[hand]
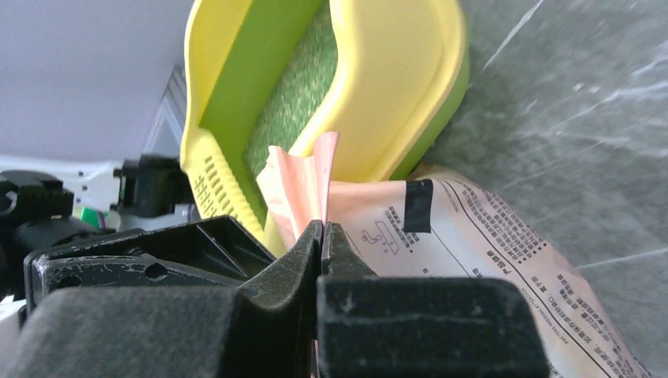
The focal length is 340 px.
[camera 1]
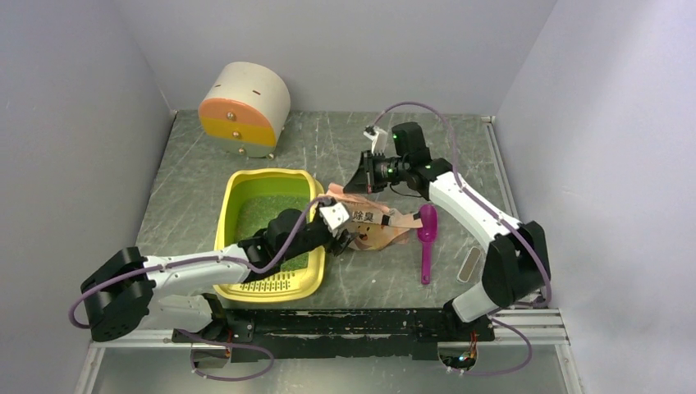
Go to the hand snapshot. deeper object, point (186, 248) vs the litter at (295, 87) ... litter at (295, 87)
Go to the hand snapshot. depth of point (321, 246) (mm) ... 119
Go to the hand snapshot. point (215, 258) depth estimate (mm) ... 198
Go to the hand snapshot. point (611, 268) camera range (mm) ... 237
